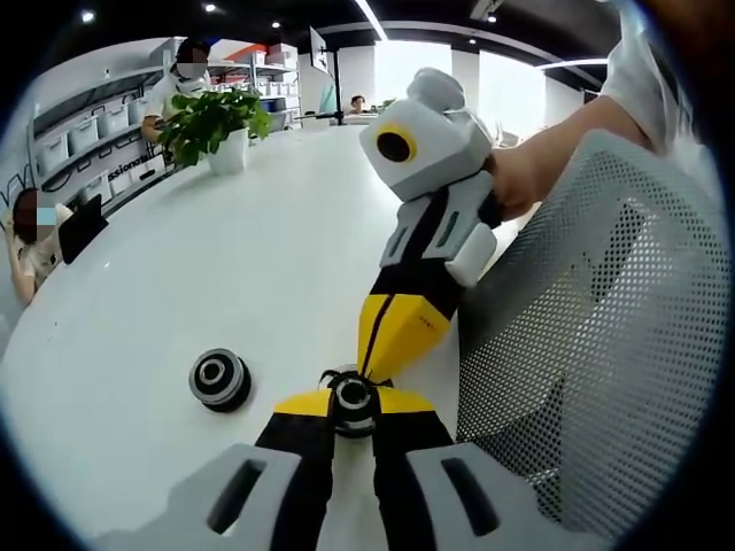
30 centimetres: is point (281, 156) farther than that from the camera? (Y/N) Y.
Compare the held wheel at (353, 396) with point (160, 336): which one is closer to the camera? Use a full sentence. The held wheel at (353, 396) and point (160, 336) differ in depth, and the closer of them is the held wheel at (353, 396).
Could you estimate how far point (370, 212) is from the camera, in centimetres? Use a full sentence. From the viewpoint of this photo, point (370, 212) is 32.7 centimetres away.
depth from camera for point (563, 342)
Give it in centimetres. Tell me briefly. The z-distance from the camera to point (563, 342) is 10.7 centimetres.
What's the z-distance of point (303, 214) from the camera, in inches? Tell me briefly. The distance from the camera to point (303, 214) is 13.0 inches.
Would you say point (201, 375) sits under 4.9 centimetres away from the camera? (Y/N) N.
